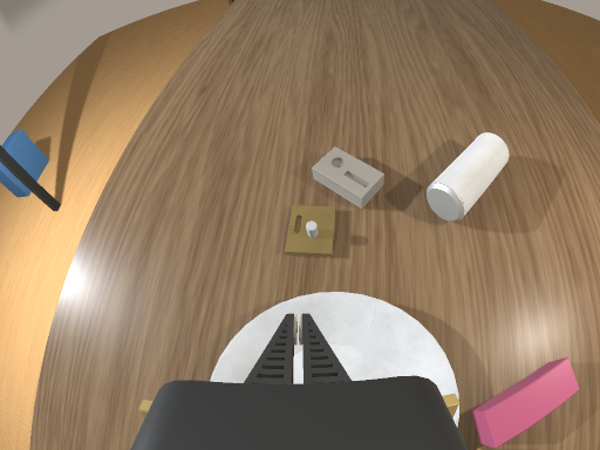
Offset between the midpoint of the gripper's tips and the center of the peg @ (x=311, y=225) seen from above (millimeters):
131 millimetres
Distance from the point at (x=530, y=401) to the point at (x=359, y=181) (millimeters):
306 millimetres
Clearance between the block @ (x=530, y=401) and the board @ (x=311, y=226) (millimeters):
221 millimetres
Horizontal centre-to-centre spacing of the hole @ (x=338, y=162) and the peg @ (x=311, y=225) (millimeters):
98 millimetres
